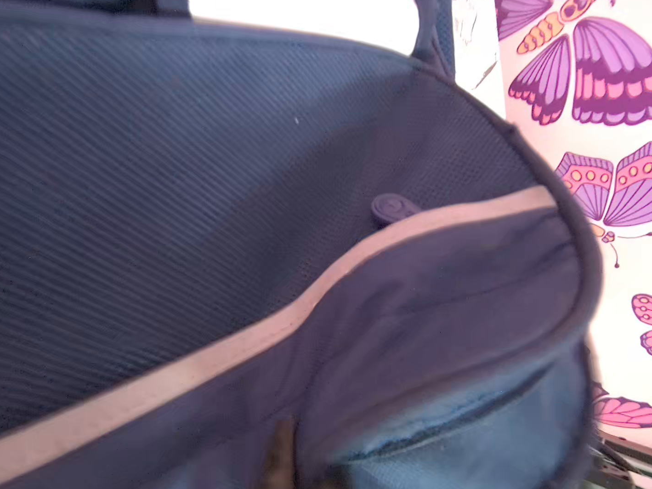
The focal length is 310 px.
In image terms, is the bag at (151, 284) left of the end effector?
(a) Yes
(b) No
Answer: a
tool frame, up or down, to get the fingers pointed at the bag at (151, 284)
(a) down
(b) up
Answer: b
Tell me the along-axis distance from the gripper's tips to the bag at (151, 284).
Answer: 1.2 centimeters
